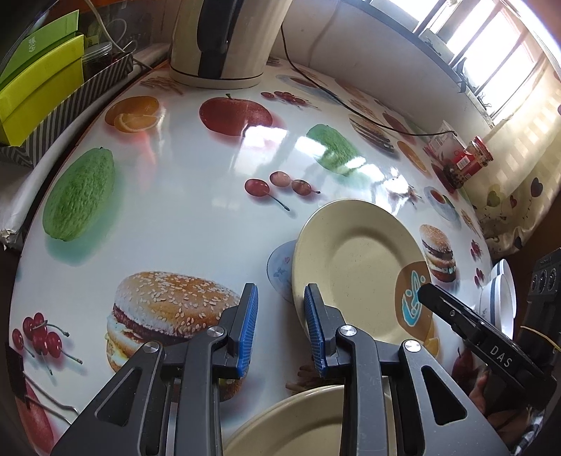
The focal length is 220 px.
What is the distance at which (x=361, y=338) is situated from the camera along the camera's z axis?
6.9cm

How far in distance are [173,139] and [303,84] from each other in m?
0.270

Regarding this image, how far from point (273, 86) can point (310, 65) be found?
21.2 cm

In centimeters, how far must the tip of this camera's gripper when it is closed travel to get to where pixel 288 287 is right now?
1.8

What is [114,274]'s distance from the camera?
0.358 feet

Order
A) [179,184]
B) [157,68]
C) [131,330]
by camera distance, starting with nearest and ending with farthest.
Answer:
[131,330] → [179,184] → [157,68]

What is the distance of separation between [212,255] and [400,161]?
1.059 feet

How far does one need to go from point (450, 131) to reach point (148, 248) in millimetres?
577

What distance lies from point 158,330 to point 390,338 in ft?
0.549

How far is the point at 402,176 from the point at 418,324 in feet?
0.721

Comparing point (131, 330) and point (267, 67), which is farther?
point (267, 67)

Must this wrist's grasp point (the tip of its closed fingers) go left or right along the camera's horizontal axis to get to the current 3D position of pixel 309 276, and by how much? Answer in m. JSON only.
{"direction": "right", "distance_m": 0.020}

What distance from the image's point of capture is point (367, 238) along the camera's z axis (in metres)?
0.177

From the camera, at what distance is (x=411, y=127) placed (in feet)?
1.450

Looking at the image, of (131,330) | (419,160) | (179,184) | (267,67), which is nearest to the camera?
(131,330)

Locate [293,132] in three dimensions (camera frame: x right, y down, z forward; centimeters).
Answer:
(1.7, -11.7, 22.6)

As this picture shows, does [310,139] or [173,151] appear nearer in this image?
[173,151]

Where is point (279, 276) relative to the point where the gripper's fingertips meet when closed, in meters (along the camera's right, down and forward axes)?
(0.001, -0.006, 0.018)

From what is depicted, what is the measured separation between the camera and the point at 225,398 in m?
0.101

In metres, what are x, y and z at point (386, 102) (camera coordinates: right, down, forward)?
(0.286, -0.352, 0.439)

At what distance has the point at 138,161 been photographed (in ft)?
0.481

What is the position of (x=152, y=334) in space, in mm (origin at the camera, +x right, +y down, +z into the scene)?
(-76, 60, 104)

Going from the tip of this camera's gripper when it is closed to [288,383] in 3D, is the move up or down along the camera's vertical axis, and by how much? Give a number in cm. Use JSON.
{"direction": "down", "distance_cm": 6.3}

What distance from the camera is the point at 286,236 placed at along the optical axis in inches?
6.45

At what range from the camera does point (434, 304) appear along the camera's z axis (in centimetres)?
13.5

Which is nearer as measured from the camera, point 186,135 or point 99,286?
point 99,286

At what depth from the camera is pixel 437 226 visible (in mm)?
260
